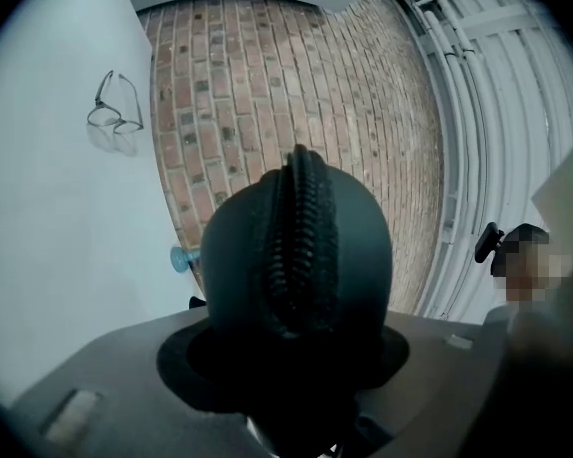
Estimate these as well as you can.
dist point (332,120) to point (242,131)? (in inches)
Approx. 13.0 in.
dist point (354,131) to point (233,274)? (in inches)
Approx. 26.4 in.
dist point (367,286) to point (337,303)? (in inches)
Approx. 0.8 in.
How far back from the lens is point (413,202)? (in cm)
Approx. 76.1 cm.
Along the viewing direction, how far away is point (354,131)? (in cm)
Approx. 51.1 cm.
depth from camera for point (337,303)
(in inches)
Approx. 2.7 in.
